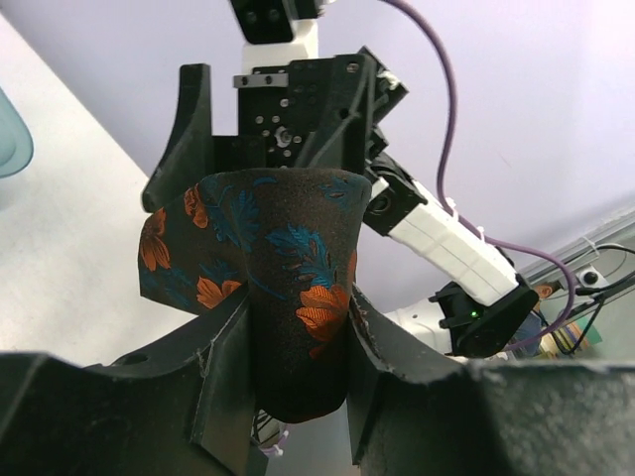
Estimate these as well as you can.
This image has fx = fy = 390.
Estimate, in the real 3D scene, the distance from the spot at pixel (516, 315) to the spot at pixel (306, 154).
35.5 centimetres
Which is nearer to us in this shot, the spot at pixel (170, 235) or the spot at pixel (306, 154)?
the spot at pixel (170, 235)
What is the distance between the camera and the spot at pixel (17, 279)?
41.5 centimetres
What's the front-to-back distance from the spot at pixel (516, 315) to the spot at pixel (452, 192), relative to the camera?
30.3 centimetres
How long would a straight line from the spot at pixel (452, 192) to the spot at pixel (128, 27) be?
66.3 centimetres
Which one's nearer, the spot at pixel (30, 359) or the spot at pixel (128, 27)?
the spot at pixel (30, 359)
